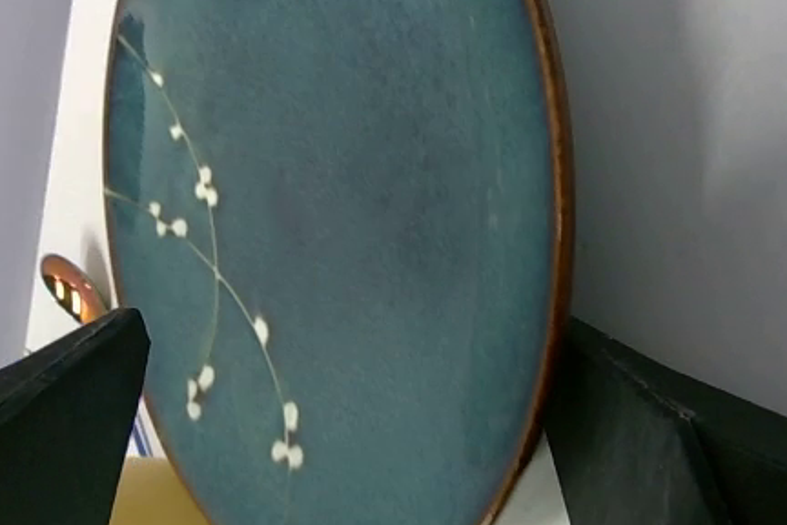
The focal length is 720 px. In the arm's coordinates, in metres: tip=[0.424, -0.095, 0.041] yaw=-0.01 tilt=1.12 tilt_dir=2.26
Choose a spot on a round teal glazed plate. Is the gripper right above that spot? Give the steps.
Round teal glazed plate: pixel (343, 155)
Going straight down, the gripper lands at: (426, 309)
Error right in the image ≈ -0.033 m
Error up in the image ≈ 0.035 m
Image right, in the arm's axes = (cos(yaw), sin(yaw)) = (cos(-0.01), sin(-0.01)) = (1.000, -0.010)
Image up, in the arm's axes = (-sin(yaw), cos(yaw)) = (0.010, 1.000)
Move = error right × image right + error up × image up = -0.033 × (1.000, -0.010) + 0.035 × (0.010, 1.000) = (-0.033, 0.035) m
New position = tip + move = (0.424, -0.095) + (-0.033, 0.035) = (0.391, -0.060) m
Length of the move = √((-0.033)² + 0.035²) = 0.048 m
Lined up (within 0.02 m)? 0.048 ≥ 0.02, so no
